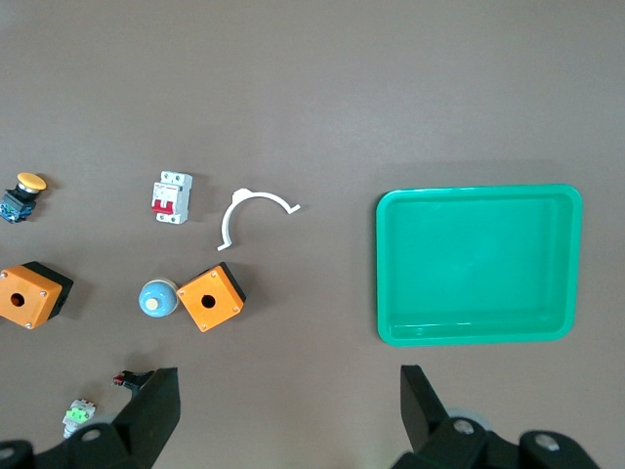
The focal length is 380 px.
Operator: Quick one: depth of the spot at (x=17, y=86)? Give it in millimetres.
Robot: 596
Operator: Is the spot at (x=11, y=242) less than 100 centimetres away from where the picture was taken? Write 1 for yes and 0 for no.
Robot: 1
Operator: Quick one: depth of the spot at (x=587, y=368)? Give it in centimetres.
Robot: 67.6
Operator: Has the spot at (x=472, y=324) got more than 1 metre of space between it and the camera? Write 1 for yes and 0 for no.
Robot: 0
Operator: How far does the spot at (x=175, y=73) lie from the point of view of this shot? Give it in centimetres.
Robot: 59.4
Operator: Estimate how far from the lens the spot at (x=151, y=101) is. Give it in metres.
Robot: 0.600
